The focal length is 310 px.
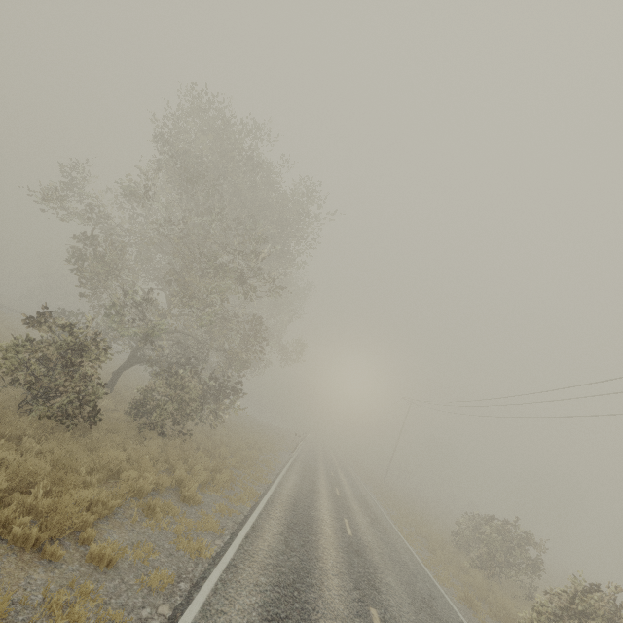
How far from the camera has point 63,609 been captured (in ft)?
14.0

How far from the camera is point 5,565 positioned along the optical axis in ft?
14.8

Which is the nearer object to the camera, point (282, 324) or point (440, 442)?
point (282, 324)

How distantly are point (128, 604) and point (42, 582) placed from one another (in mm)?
1257

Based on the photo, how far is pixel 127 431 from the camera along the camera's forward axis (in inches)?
495

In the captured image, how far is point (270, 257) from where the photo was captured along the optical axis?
2152 centimetres

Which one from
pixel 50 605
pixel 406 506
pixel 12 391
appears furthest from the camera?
pixel 406 506

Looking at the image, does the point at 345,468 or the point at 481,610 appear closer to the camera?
the point at 481,610

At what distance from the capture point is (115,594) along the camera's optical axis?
490 centimetres

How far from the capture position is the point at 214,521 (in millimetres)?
8773

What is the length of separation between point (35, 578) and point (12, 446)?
13.0 ft

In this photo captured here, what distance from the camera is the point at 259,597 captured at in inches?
240

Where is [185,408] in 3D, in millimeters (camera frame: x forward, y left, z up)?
(14352, 5808, -4462)

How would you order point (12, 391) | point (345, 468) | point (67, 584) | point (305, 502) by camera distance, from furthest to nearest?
point (345, 468) → point (305, 502) → point (12, 391) → point (67, 584)

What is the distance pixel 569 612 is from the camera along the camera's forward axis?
901 centimetres

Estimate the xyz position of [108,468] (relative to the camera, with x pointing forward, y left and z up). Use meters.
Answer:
(8.66, 5.65, -4.37)

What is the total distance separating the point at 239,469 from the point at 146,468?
279 inches

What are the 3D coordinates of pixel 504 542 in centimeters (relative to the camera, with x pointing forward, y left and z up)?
(1655, -1026, -1228)

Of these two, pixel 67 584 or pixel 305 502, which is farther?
pixel 305 502

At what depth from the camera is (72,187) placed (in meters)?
16.4

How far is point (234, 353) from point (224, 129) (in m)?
13.3
